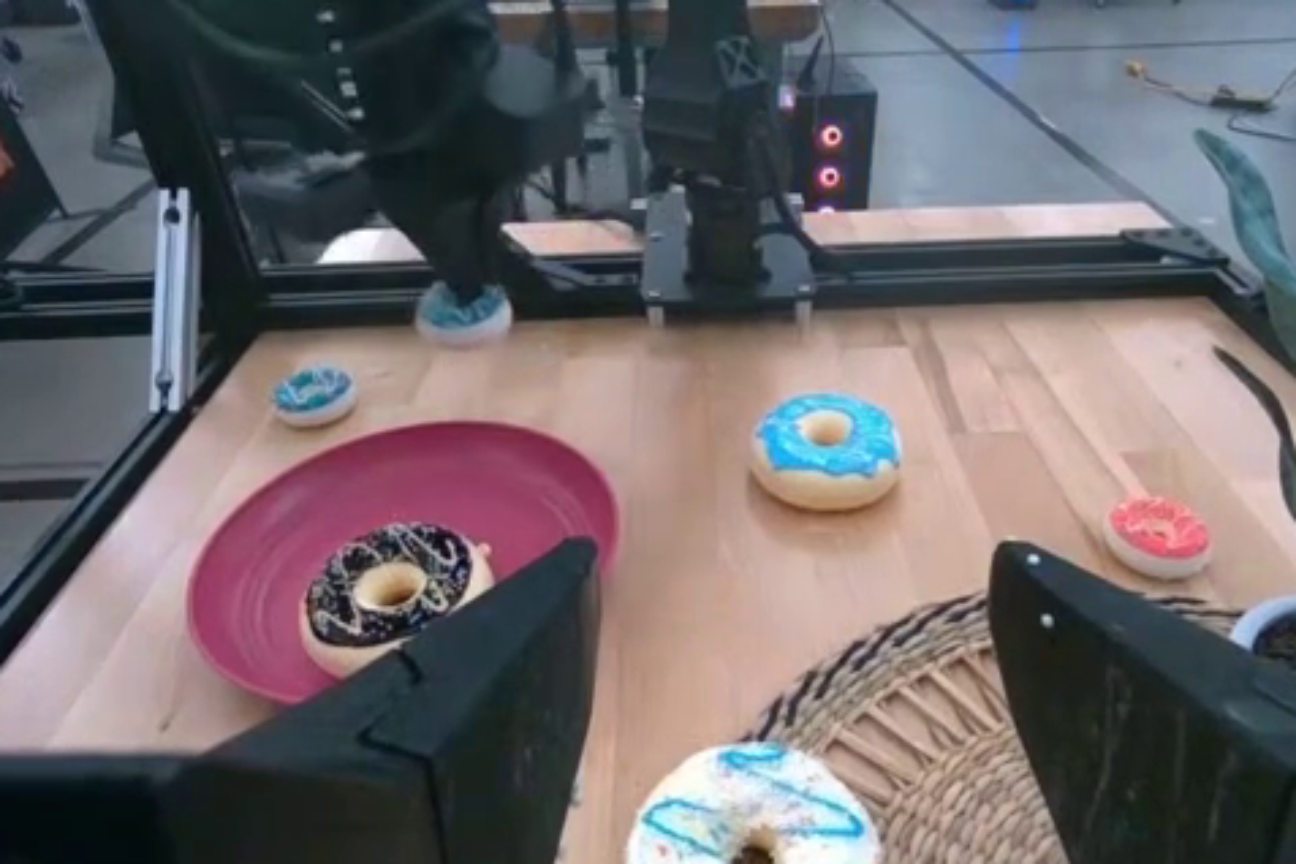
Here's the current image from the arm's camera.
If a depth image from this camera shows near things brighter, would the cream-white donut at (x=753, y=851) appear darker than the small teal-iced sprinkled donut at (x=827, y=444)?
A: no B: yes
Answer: A
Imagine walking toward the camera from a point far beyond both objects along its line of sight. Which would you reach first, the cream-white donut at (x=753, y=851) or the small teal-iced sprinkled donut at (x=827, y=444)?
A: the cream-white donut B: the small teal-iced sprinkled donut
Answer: B
